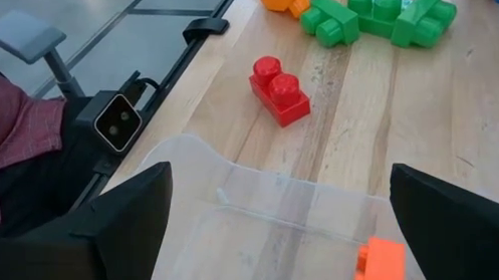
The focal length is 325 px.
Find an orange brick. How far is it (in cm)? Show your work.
Position in the image: (382, 271)
Edge pixels: (357, 268), (404, 268)
Apparent span = 404 − 357 = 47 px
Actual span ≈ 2.5 cm
Distance from the camera = focal length × actual span ÷ apparent span = 325 × 2.5 ÷ 47 = 17.3 cm
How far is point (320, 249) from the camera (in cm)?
22.1
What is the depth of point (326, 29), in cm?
34.1
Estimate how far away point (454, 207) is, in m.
0.076
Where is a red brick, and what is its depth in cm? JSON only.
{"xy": [279, 91], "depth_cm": 28.2}
